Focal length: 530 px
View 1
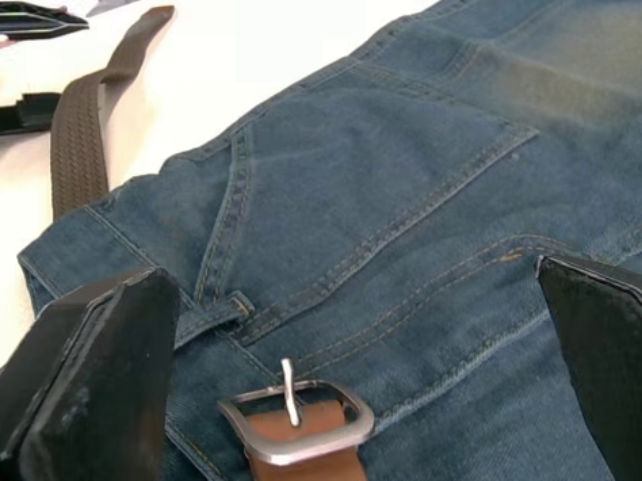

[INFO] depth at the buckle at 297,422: 176 mm
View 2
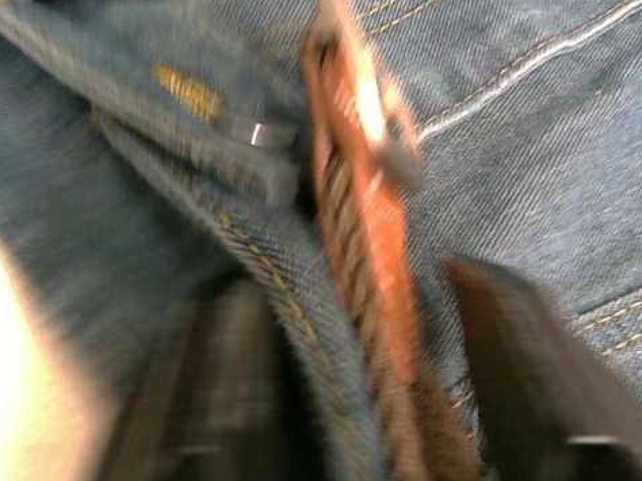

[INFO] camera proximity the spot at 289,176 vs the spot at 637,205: The spot at 289,176
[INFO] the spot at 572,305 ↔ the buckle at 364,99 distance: 71 mm
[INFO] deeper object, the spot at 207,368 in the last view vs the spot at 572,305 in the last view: The spot at 572,305 in the last view
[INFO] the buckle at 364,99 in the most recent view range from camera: 81 mm
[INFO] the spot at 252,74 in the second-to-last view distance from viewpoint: 426 mm
